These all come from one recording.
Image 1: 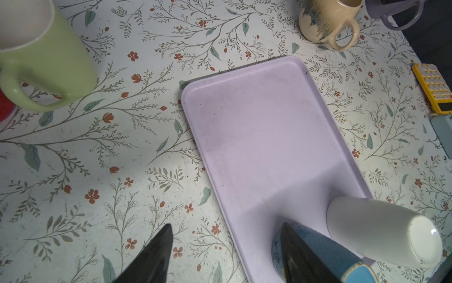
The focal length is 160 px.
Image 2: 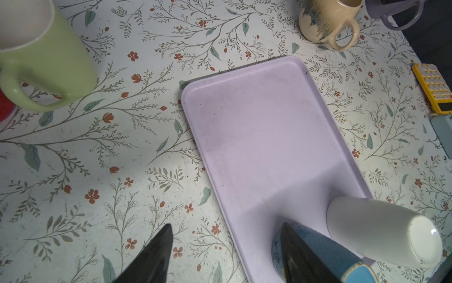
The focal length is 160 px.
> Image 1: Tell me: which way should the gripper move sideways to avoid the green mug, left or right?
right
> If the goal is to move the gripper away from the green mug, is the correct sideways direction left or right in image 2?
right
